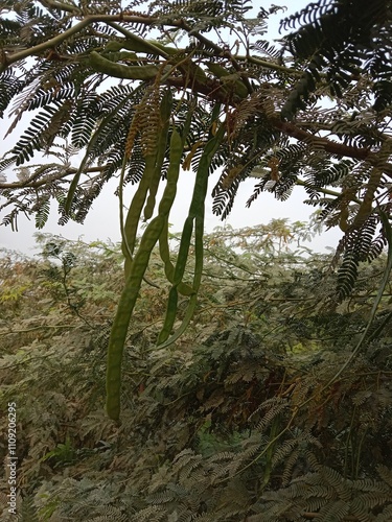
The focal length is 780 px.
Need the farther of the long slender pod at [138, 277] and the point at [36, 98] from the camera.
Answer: The point at [36, 98].
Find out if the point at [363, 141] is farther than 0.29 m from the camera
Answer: Yes.
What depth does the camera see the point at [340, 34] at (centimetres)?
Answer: Around 46.5 cm.
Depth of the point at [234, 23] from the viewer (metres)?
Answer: Around 0.677 m.
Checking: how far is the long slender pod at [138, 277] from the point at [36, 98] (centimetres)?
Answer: Around 20.2 cm.
